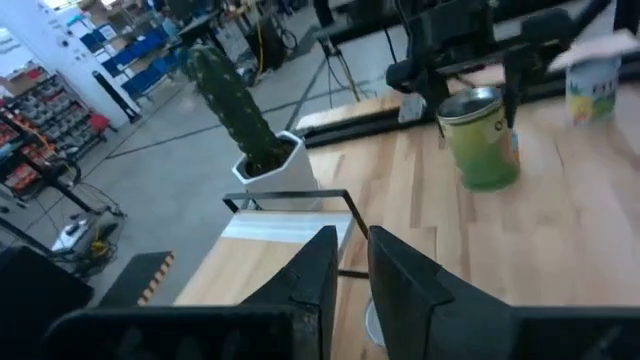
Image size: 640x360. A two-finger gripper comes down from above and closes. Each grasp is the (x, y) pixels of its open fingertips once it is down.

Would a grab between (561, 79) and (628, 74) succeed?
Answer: Yes

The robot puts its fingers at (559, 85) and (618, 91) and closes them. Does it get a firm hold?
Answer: Yes

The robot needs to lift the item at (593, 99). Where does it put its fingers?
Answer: [[558, 87], [628, 81]]

